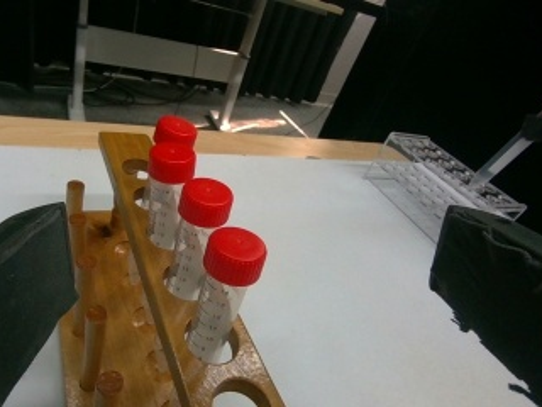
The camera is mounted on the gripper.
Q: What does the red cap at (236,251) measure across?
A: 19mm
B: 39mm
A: A
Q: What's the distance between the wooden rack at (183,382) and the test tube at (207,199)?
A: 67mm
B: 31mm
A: A
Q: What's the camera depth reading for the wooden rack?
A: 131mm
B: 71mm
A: A
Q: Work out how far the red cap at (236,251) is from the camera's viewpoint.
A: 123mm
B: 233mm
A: A
